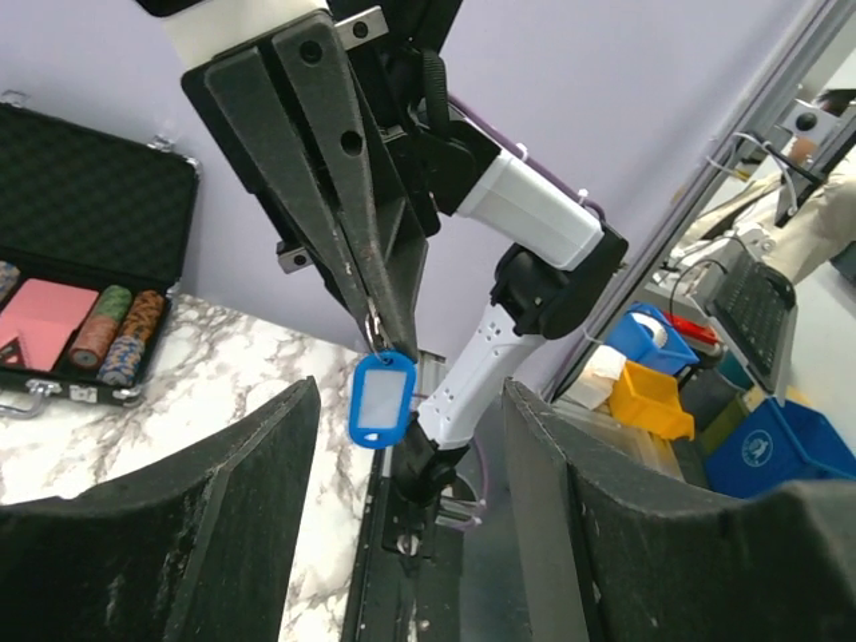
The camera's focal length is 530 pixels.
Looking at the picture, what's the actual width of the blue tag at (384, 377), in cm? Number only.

2.1

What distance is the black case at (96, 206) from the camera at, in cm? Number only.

76.1

